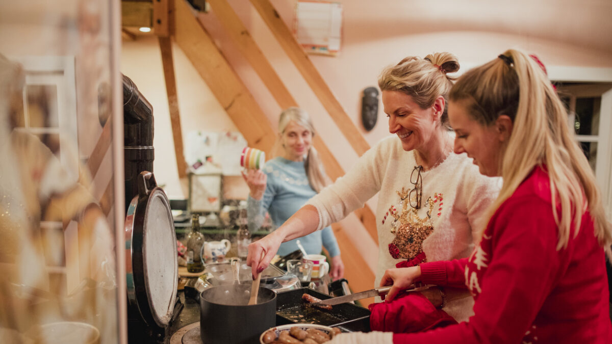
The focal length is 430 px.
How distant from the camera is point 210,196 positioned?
427cm

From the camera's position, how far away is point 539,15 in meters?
4.21

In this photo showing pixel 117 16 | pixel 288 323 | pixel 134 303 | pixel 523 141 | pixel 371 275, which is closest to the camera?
pixel 117 16

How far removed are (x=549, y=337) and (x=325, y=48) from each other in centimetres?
369

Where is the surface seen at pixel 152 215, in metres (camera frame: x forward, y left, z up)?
(1.18, 0.42, -0.12)

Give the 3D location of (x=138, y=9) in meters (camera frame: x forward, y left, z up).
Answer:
(3.48, 1.34, 1.31)

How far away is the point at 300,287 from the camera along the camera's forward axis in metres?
1.53

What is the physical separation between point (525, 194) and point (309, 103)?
3.53 m

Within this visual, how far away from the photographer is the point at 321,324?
127 cm

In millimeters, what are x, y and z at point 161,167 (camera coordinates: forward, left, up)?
(4461, 1485, 42)

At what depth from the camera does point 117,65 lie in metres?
0.64

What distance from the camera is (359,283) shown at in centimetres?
373

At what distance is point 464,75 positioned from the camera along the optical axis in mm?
947

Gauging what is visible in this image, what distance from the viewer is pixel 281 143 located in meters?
3.31

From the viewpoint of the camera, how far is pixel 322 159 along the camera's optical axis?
3725 mm

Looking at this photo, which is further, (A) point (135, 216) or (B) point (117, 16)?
(A) point (135, 216)

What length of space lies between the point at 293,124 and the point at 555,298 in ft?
7.93

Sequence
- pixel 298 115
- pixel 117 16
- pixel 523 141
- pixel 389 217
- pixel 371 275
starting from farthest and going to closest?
pixel 371 275, pixel 298 115, pixel 389 217, pixel 523 141, pixel 117 16

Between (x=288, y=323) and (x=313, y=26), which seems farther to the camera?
(x=313, y=26)

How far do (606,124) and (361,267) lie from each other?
287cm

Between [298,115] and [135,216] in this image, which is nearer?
[135,216]

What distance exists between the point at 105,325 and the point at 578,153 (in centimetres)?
94

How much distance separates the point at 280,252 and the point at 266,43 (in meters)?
2.20
